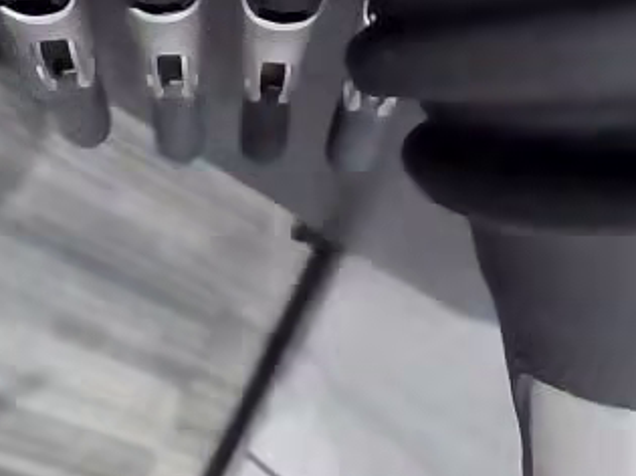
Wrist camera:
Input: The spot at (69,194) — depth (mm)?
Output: 595 millimetres.
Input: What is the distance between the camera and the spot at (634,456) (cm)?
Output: 8.9 centimetres.
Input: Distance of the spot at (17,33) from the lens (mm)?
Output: 112 millimetres.
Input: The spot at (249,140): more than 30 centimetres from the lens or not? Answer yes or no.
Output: No.
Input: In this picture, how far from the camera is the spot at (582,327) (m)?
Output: 0.082 metres.
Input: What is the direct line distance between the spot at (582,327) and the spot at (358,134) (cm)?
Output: 7.2 centimetres.
